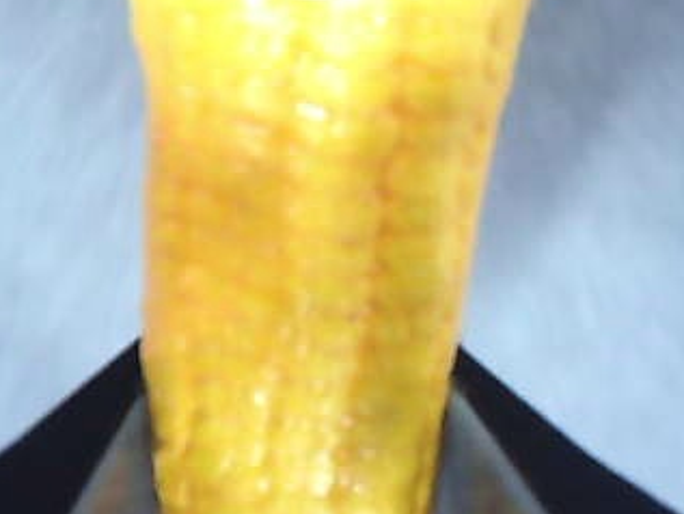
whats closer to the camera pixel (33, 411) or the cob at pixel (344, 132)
The cob at pixel (344, 132).

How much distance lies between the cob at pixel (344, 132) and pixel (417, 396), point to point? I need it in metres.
0.035 meters.

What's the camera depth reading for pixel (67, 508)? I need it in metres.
0.097 meters.

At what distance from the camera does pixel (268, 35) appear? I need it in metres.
0.094 meters.

